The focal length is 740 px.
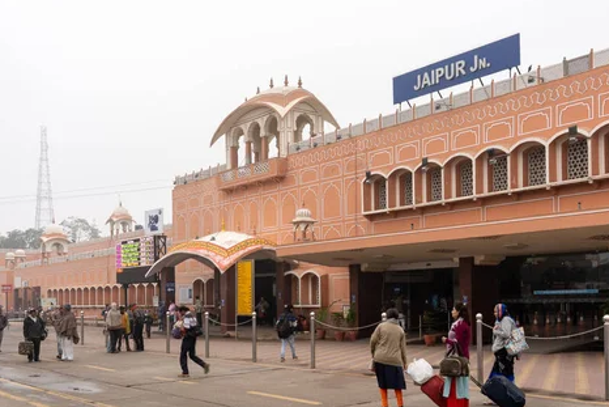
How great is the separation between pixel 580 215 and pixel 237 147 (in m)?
25.4

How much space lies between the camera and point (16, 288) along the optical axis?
254 ft

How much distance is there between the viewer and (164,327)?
38535 mm

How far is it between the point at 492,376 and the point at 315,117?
27.6 metres

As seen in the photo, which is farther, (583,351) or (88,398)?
(583,351)

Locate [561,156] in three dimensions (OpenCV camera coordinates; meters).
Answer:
(7.94, -1.45, 22.61)

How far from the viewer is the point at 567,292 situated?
24.4 meters

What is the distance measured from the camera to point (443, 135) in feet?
87.3

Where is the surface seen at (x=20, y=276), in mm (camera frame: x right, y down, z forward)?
(-29119, 7483, 77115)

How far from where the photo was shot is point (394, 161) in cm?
2874

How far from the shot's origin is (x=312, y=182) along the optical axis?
33336mm

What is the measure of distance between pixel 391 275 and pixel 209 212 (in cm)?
1441

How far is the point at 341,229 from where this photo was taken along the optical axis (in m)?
31.4

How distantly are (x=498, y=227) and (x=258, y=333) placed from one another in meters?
16.4

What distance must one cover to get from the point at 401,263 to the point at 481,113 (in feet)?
23.7

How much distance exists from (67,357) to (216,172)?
20579 millimetres

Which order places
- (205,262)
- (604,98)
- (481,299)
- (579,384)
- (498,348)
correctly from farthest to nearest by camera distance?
(205,262) > (481,299) > (604,98) > (579,384) > (498,348)

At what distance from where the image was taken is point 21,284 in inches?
2994

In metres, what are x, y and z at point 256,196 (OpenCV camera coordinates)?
(-2.40, -0.33, 37.39)

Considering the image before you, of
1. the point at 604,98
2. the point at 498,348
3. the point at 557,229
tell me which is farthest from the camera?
the point at 604,98

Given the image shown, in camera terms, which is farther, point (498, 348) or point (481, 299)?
point (481, 299)

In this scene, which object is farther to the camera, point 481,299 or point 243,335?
point 243,335

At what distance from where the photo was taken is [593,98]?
21.6 metres
